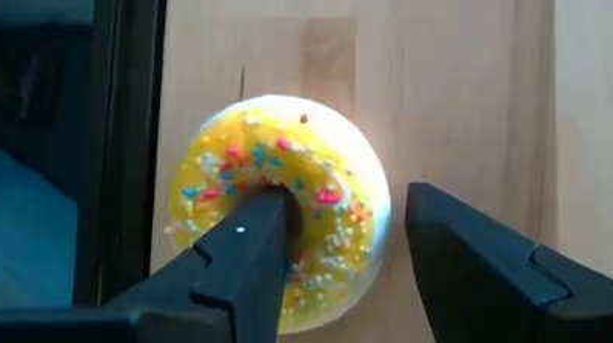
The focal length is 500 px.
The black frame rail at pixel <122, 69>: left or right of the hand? left
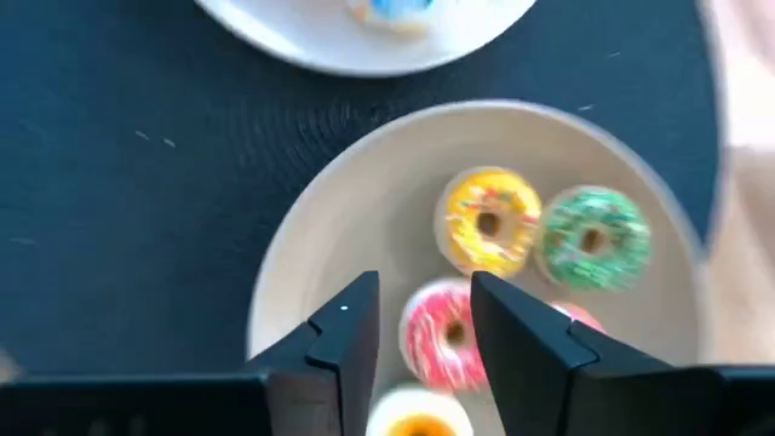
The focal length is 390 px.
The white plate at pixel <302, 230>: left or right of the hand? left
